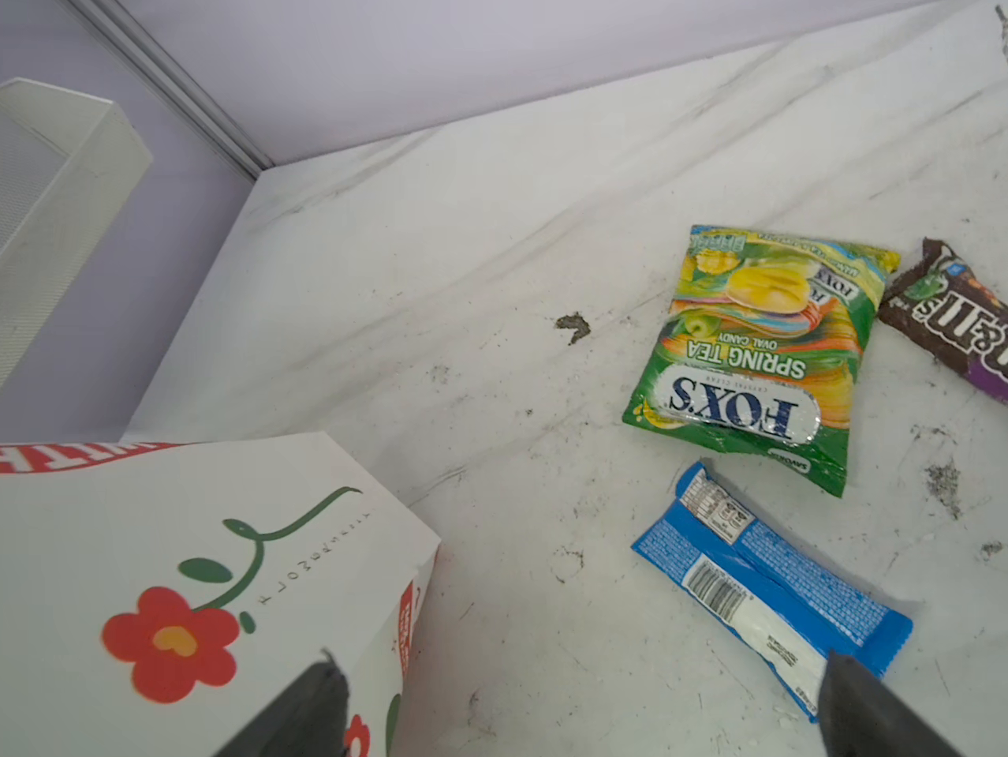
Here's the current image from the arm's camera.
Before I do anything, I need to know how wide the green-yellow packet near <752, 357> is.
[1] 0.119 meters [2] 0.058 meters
1
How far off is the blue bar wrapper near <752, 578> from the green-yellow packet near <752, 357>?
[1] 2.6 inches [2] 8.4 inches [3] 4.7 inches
3
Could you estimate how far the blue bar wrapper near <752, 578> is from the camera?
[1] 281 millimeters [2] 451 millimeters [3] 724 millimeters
1
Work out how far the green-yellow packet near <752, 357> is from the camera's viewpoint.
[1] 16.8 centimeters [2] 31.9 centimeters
2
